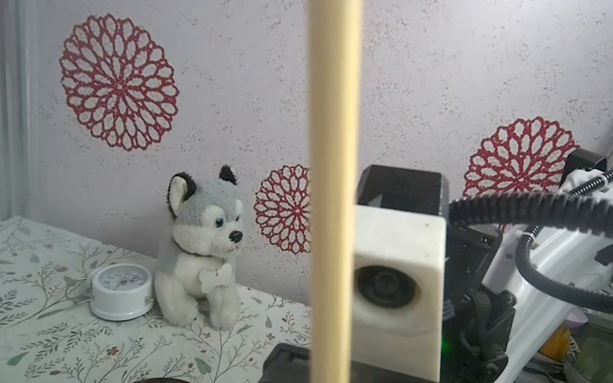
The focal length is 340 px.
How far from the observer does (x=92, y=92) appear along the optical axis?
0.662 meters

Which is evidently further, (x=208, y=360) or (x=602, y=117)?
(x=602, y=117)

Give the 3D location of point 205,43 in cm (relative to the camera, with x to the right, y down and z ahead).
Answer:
(-16.5, -22.7, 61.8)

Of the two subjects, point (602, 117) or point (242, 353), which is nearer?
point (242, 353)

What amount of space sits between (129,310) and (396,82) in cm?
54.3

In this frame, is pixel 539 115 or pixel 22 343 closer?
pixel 22 343

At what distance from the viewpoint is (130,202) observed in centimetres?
70.4

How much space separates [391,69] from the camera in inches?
23.26

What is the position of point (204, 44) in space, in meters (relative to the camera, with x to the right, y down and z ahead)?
(-0.167, -0.227, 0.619)

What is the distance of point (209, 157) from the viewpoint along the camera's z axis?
0.665 meters

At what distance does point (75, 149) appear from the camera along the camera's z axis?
27.26 inches

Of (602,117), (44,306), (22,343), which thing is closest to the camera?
(22,343)

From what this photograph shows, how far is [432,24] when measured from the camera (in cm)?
56.7

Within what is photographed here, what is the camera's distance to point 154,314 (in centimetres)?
55.3

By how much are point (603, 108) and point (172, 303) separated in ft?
2.537

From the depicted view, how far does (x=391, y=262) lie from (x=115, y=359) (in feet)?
1.640

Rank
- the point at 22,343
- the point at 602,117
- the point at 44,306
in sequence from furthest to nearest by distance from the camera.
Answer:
1. the point at 602,117
2. the point at 44,306
3. the point at 22,343

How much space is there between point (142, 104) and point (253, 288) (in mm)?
387

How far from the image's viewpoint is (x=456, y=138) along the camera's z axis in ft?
1.983

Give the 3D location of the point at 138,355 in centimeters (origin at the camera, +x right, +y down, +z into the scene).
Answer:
(-23.1, 21.6, 47.5)

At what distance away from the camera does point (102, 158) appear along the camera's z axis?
69.0 cm

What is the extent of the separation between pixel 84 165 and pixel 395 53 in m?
0.606

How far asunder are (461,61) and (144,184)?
0.612 m
